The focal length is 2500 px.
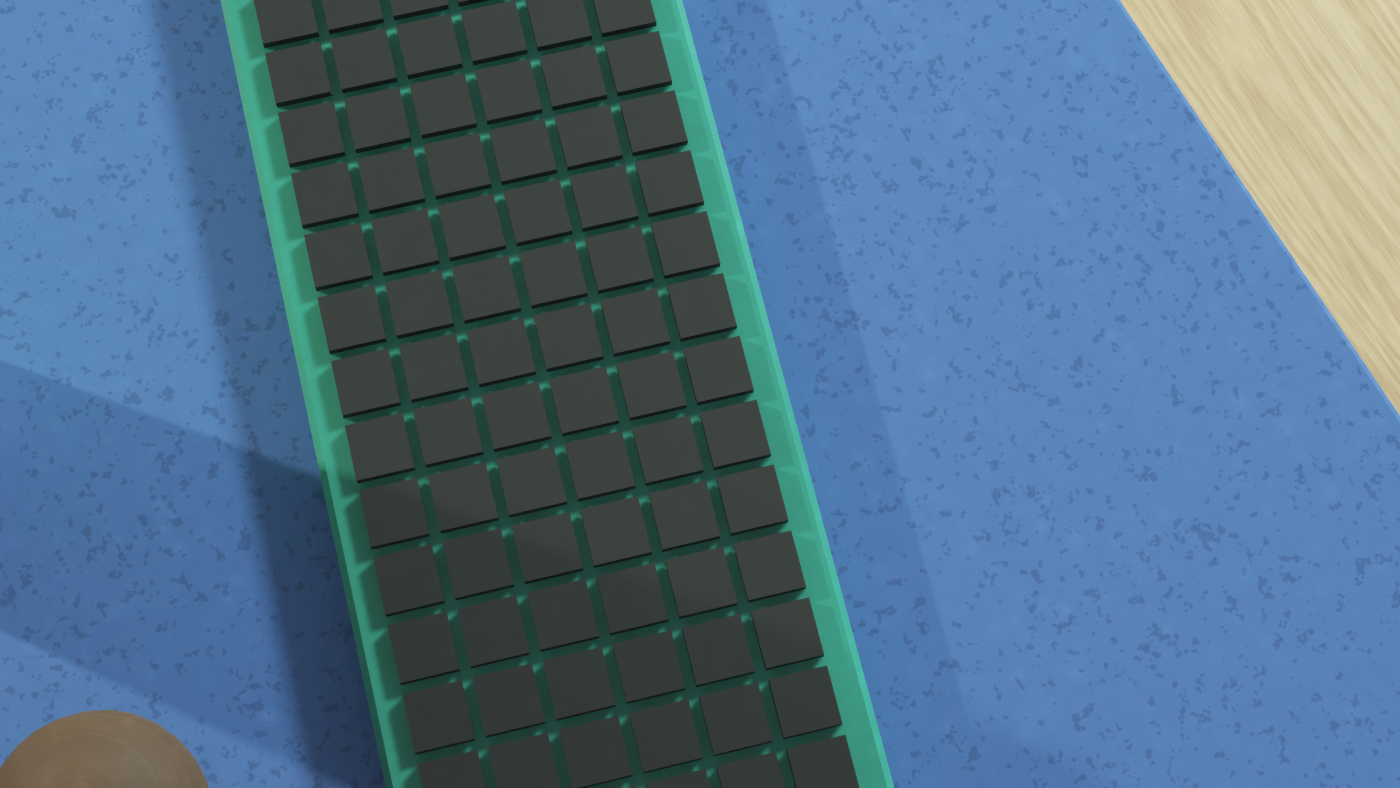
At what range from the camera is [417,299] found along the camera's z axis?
2.267 feet

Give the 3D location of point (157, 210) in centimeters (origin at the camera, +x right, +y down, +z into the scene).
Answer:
(-15.5, -5.3, 71.5)

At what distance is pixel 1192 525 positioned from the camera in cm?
69.4

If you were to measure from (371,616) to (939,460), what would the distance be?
0.163 metres

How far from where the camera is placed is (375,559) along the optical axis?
2.194ft

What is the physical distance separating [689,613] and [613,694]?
0.029m

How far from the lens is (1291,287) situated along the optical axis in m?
0.716

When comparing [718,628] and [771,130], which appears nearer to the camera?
[718,628]

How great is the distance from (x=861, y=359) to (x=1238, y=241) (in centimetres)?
11.6

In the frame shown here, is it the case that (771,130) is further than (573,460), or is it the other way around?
(771,130)

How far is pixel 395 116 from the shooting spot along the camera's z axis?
707 mm

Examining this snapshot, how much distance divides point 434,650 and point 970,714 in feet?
0.478

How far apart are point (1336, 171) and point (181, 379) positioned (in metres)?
0.983

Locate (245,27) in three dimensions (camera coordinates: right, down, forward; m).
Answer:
(-0.131, -0.105, 0.718)

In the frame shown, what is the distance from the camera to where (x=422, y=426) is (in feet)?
2.231

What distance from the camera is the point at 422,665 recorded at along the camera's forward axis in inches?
26.00

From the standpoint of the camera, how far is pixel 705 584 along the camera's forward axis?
2.194 feet

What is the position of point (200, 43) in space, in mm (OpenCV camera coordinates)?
(-146, -103, 731)

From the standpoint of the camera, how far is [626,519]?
26.52 inches

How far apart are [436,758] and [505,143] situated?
174 mm
